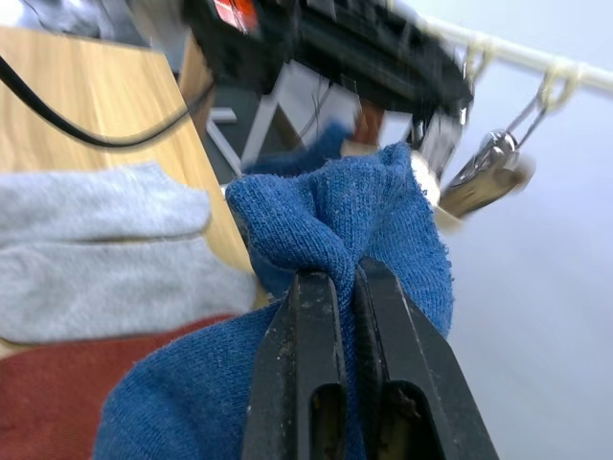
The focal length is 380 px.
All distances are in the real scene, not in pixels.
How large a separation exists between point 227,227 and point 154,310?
116 millimetres

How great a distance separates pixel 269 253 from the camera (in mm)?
92

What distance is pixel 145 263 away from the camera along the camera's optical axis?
0.29m

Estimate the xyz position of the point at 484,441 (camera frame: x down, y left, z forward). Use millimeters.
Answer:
(31, -26, 54)

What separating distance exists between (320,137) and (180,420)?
0.532ft

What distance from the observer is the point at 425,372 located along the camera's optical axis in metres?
0.06

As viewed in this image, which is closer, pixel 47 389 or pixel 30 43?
pixel 47 389

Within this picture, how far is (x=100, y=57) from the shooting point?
0.48 m

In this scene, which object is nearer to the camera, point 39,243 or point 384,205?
point 384,205

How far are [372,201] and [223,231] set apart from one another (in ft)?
0.86

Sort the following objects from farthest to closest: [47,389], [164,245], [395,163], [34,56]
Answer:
[34,56] > [164,245] > [47,389] > [395,163]

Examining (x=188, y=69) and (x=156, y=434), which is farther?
(x=188, y=69)

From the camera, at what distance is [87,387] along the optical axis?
0.708 feet

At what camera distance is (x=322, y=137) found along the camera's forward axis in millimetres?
214

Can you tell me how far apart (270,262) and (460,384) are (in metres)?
0.05

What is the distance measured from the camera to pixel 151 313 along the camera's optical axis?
10.26 inches

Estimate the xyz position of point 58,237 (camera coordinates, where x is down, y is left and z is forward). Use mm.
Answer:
(7, 182, 272)

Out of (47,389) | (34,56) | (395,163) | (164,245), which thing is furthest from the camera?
(34,56)

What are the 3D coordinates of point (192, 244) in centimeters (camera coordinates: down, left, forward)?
(1.5, 9.8, 32.1)

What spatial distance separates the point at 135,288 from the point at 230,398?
20.2 cm

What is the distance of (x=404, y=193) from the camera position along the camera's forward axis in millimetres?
124

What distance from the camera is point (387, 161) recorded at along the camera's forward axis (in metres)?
0.13
